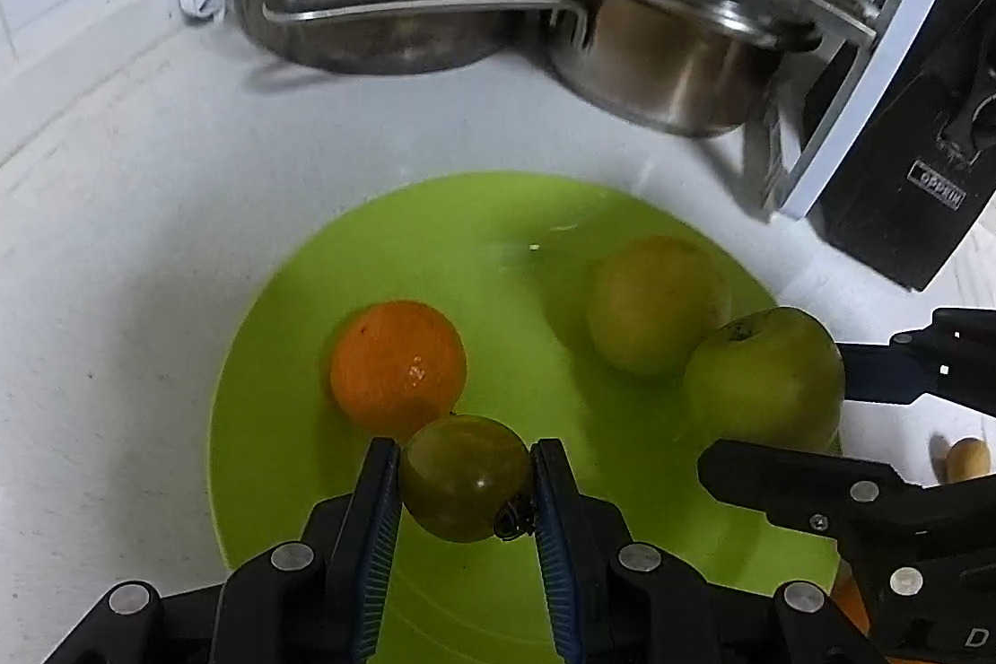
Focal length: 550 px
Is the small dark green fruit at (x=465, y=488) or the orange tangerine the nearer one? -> The small dark green fruit.
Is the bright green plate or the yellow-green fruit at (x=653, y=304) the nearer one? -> The bright green plate.
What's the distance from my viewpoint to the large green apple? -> 12.9 cm.
